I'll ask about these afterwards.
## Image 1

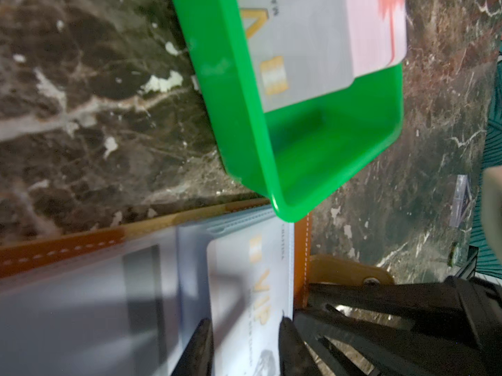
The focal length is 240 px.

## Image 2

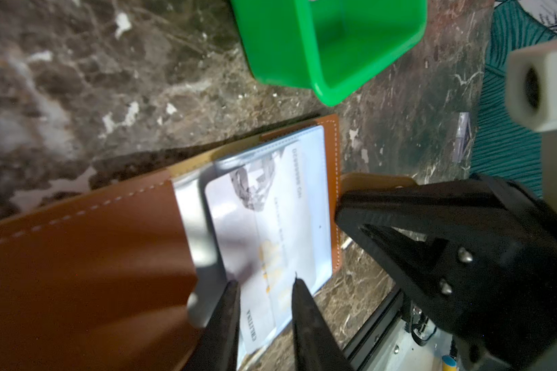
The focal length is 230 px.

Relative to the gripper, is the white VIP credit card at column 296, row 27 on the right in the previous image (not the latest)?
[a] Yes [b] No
a
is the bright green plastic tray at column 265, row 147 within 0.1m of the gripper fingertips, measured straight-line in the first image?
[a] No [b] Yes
b
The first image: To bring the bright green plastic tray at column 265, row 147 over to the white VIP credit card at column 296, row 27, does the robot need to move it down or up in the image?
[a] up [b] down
a
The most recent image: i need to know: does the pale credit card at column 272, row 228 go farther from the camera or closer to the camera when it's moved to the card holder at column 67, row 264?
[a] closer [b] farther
a
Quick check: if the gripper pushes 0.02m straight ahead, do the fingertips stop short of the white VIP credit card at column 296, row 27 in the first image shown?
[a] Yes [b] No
a
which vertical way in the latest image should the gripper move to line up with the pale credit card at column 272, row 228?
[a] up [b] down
a
